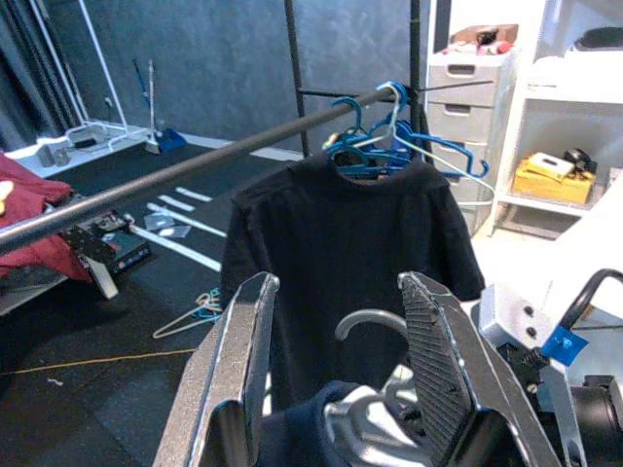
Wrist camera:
Pixel (200, 392) or pixel (257, 300), farther from camera? pixel (257, 300)
Find out if pixel (606, 428) is farther than 460 mm from the camera
Write 1 for yes and 0 for no. 0
For pixel (257, 193) and pixel (195, 405), whose distance to the camera is larger? pixel (257, 193)
Q: distance between pixel (248, 350) and pixel (257, 193)? approximately 573 mm
